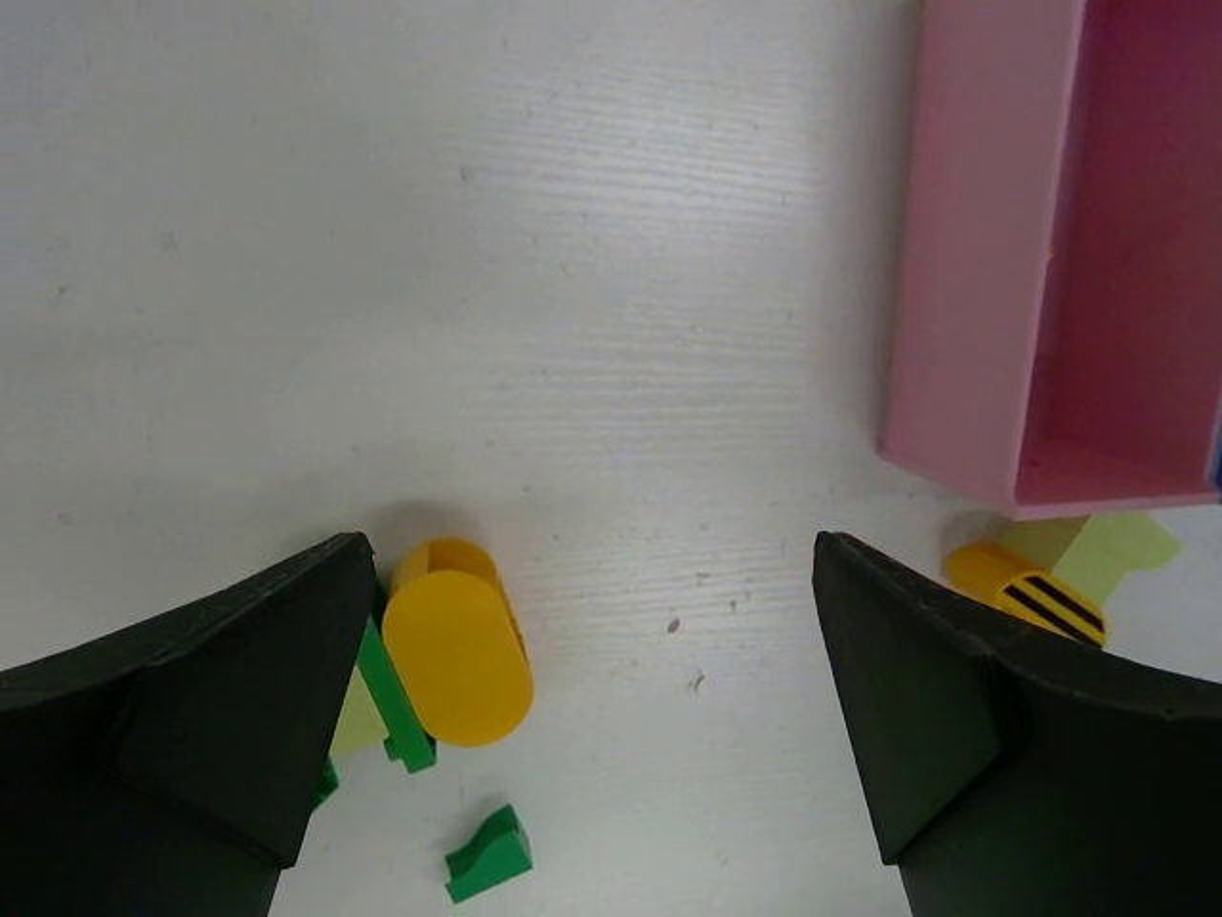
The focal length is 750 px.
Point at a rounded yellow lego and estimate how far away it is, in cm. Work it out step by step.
Pixel: (455, 640)
Opposite edges: (416, 547), (496, 739)
Apparent size = sqrt((496 - 416)^2 + (739 - 547)^2) = 208 px
Actual size: about 6.8 cm
Depth = focal length * actual size / apparent size = 750 * 6.8 / 208 = 24.5 cm
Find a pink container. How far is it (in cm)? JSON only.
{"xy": [974, 287], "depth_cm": 22.7}
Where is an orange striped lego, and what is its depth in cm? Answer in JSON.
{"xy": [1026, 589], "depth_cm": 27.8}
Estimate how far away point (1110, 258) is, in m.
0.261
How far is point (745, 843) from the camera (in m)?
0.318
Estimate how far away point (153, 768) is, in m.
0.082
